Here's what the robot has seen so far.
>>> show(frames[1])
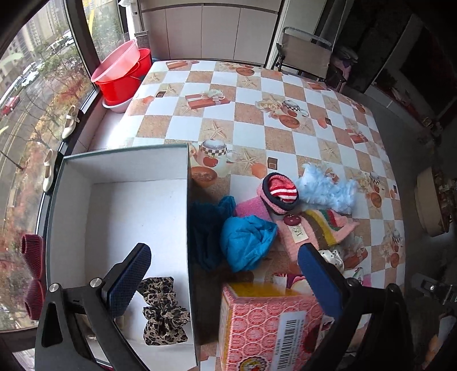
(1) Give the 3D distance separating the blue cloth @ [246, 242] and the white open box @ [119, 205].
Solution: 215 mm
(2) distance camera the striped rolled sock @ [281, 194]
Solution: 236 mm
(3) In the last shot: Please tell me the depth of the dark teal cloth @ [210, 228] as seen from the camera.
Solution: 228 mm
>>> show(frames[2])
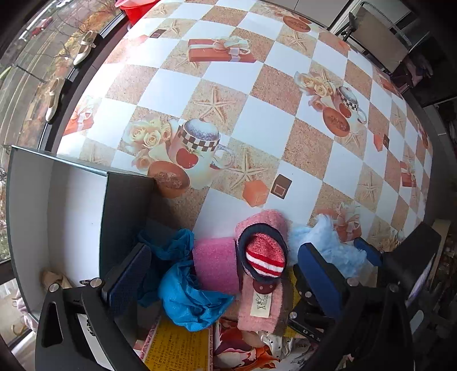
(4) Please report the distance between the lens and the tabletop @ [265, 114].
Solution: 195 mm
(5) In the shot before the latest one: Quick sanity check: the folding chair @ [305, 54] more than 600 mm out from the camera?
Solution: Yes
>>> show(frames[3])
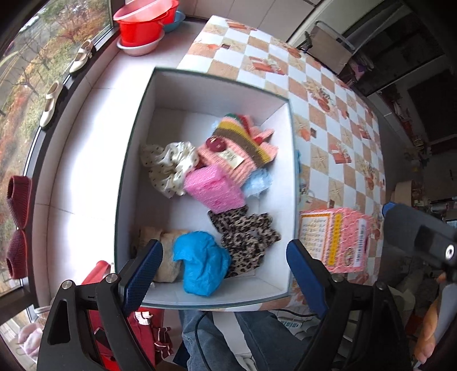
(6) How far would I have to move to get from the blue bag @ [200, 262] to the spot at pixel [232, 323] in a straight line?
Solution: 827 mm
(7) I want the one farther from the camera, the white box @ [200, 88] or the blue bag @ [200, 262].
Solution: The white box
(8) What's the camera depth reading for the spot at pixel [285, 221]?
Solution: 220 mm
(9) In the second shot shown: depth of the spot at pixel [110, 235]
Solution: 111 mm
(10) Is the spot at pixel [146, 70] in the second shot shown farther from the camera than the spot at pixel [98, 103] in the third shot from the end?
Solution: No
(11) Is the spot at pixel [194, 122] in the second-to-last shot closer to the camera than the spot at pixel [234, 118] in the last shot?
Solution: Yes
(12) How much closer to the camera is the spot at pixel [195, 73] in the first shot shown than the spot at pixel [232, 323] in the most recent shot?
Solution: 353 mm
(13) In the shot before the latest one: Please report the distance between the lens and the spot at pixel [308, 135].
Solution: 198 mm
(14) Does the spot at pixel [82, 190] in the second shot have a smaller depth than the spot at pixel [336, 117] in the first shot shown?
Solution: Yes
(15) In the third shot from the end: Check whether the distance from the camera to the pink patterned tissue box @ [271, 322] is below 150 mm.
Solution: Yes
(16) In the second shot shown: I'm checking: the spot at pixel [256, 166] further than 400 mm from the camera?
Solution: No
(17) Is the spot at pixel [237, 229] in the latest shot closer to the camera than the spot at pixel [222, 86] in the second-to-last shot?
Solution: No
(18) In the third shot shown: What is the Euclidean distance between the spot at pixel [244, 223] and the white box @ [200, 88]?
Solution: 198 mm
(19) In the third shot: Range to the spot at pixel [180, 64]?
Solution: 285 mm
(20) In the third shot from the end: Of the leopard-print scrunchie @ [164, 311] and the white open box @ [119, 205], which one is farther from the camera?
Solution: The white open box
